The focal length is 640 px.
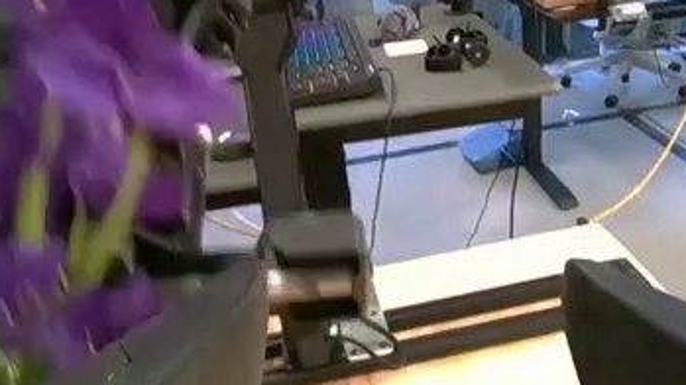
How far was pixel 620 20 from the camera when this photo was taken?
218.2 centimetres

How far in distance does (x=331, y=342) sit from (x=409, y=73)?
0.55 m

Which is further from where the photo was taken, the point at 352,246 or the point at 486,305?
the point at 486,305

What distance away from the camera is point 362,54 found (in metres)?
1.06

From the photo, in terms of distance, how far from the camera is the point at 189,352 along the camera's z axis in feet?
0.23

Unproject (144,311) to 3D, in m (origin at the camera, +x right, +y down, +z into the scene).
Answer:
(-0.060, 0.036, 0.198)

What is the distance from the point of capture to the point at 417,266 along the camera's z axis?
823mm

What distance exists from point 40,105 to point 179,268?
2.58 inches

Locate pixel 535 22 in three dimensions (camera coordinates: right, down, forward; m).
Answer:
(0.756, -0.666, 2.461)

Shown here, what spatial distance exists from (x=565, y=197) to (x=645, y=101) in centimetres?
114.8

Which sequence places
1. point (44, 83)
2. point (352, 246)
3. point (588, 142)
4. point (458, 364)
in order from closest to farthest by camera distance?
1. point (44, 83)
2. point (352, 246)
3. point (458, 364)
4. point (588, 142)

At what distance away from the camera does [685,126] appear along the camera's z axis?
296.0 cm

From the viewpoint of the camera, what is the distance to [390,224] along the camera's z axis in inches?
99.58

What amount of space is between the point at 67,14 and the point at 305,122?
0.75 m

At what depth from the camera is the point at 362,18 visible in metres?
1.33

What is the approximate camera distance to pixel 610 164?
2.74 meters

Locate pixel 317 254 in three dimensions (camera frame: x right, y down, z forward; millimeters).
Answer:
(-9, 23, 238)

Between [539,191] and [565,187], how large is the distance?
106 mm

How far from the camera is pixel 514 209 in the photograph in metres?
2.52

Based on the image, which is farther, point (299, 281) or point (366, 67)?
point (366, 67)

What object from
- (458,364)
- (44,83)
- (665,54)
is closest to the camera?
(44,83)

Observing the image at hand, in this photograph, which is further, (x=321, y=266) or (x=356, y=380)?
(x=356, y=380)

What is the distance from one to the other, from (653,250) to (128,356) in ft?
7.83
